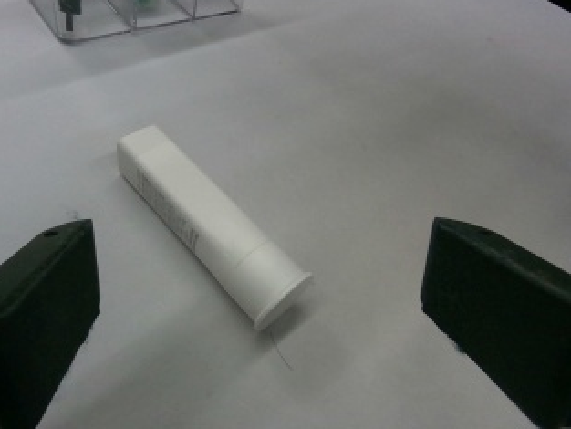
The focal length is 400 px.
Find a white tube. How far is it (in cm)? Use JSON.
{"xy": [208, 225], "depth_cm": 13.6}
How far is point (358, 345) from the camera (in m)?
0.14
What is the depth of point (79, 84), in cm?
19.7
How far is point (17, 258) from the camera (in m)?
0.07
